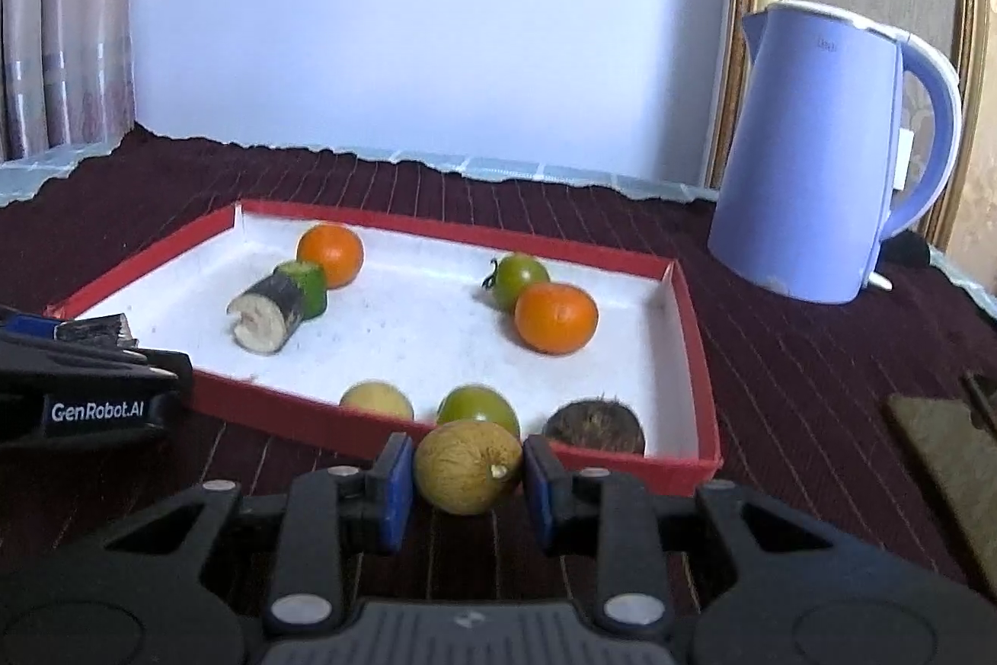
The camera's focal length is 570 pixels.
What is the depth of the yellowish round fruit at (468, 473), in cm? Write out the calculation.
True span ≈ 2.3 cm
Edge pixels: (468, 420), (468, 515)
Span in the image = 515 - 420 = 95 px
Depth = focal length × true span / span in the image = 570 × 2.3 / 95 = 13.8 cm
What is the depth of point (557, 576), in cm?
18.2
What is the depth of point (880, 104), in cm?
33.5
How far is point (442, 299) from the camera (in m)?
0.350
